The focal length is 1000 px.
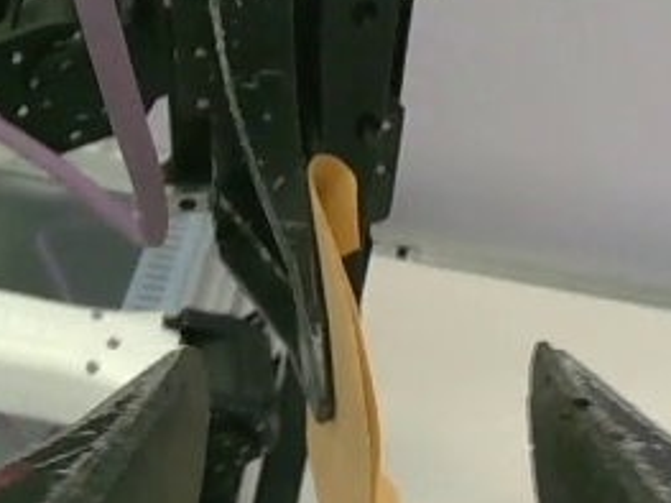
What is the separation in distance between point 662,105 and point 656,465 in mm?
722

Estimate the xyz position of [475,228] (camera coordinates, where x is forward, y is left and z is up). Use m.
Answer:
(0.894, -0.127, 0.021)

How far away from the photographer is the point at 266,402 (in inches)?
22.80

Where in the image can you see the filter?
(340, 458)

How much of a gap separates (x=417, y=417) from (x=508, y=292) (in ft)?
0.497

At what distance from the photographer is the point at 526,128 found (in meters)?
0.806

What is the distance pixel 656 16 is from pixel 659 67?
46mm

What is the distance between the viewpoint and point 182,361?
0.449 ft

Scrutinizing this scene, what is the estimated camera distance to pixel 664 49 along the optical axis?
733 mm

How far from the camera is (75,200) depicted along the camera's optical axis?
0.849 m

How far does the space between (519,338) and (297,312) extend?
20.51 inches

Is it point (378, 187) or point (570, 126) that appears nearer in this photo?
point (378, 187)

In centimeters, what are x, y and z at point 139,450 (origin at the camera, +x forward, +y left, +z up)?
(10.4, 2.0, -2.0)

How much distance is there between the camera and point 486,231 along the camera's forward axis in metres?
0.895

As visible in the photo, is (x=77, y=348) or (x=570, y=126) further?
(x=570, y=126)

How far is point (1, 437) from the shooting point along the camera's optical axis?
2.261ft

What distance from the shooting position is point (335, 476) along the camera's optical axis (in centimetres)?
27.5
